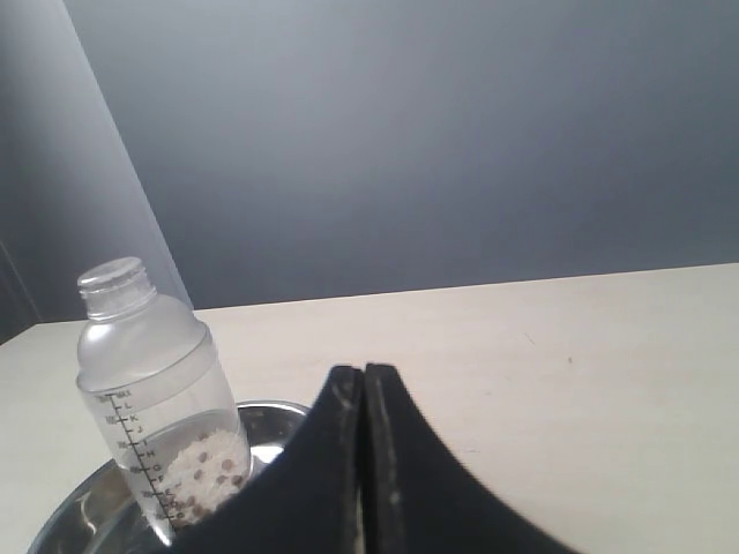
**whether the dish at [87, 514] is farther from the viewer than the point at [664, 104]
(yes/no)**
No

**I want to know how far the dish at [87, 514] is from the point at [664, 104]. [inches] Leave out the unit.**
32.2

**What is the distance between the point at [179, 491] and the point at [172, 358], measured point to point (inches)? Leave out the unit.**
3.3

